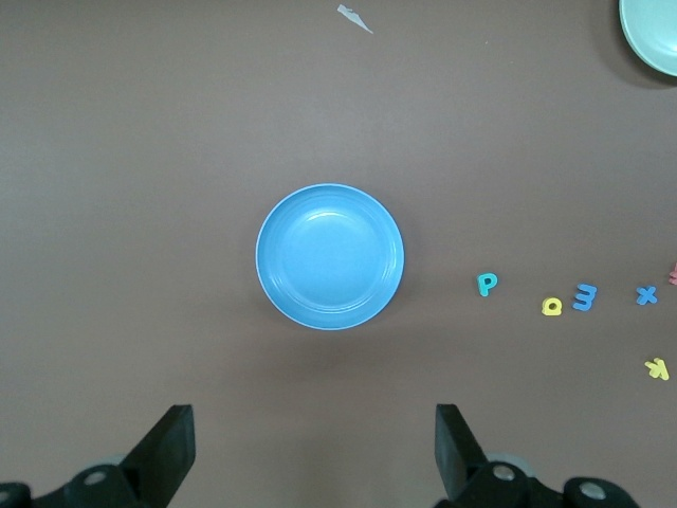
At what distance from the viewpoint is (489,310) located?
0.579m

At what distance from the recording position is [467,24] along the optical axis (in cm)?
52.7

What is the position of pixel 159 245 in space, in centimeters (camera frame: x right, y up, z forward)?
(-25.6, 1.9, 57.2)

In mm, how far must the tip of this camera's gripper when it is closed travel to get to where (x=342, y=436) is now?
489

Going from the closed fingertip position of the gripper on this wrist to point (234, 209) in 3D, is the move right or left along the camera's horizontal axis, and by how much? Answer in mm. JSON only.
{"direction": "left", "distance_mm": 137}

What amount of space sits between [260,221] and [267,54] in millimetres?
219

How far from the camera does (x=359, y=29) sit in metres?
0.529

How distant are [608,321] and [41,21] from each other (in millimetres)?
870

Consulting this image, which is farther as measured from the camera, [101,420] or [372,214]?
[101,420]

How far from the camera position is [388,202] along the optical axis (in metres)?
0.560

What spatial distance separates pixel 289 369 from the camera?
59.5cm

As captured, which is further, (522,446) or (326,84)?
(522,446)

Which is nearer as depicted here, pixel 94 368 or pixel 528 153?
pixel 528 153

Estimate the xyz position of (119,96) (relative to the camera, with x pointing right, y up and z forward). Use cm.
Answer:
(-29.8, 21.7, 54.4)

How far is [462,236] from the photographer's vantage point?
56.5 centimetres

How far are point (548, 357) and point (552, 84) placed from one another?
37.6 centimetres

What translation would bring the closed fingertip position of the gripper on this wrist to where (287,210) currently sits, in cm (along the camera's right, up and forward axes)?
(-6.2, 12.7, 38.1)

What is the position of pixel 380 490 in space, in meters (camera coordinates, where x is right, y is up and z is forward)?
(0.059, -0.353, 0.620)

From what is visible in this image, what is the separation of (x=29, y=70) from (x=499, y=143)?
634 mm

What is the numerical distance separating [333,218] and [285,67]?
20.8 centimetres

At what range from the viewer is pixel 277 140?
55.0 centimetres

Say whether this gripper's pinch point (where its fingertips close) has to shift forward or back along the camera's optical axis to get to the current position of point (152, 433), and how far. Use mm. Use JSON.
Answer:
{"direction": "back", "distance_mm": 38}

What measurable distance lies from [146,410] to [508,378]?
0.536 metres

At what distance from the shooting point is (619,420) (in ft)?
1.968

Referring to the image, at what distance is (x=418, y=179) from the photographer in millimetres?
555
